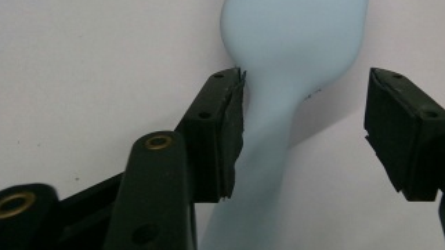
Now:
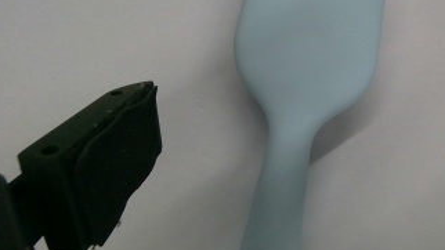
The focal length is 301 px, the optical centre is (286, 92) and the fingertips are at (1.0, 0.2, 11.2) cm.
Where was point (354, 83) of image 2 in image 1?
[338, 57]
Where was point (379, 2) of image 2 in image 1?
out of view
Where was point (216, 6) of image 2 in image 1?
out of view
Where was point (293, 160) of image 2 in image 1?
[276, 129]
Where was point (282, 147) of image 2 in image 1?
[265, 115]
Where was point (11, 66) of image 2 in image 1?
out of view
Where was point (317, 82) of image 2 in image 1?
[302, 53]
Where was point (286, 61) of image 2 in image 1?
[273, 33]
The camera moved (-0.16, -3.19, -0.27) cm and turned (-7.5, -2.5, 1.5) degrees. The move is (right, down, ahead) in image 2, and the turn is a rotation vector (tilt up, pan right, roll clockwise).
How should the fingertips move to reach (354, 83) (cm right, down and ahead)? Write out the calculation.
Match in image 1: (338, 57)
Lens distortion: small
Without the rotation = (338, 57) rotated by (7.5, 2.5, -1.5) degrees = (352, 14)
Shift in y = 14 - 83 = -69 px
Pixels from centre = 14 - 92 = -78 px
Depth = (focal length × move down - pixels from centre × move ahead) / shift = (301 × (-3.19) - (-78) × (-0.27)) / (-69) = (-960.19 - 21.06) / (-69) = -981.25 / (-69) = 14.2 cm
Right of the camera = (x - centre x) × depth / focal length = (354 - 286) × 14.2 / 301 = 3.2 cm
Down from the camera = (y - centre y) × depth / focal length = (83 - 92) × 14.2 / 301 = -0.4 cm
From the fingertips = (right, down, depth) - fingertips = (3.2, -0.4, 14.2) - (1.0, 0.2, 11.2) = (2.2, -0.6, 3.0) cm
Between the fingers? no
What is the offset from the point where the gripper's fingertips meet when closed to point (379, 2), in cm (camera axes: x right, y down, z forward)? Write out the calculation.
Match in image 1: out of view, so can't triangulate
Depth ≈ 15.4 cm
Right of the camera = (x - centre x) × depth / focal length = (379 - 286) × 15.4 / 301 = 4.8 cm
Down from the camera = (y - centre y) × depth / focal length = (2 - 92) × 15.4 / 301 = -4.6 cm
From the fingertips = (right, down, depth) - fingertips = (4.8, -4.6, 15.4) - (1.0, 0.2, 11.2) = (3.8, -4.8, 4.2) cm
Between the fingers? no
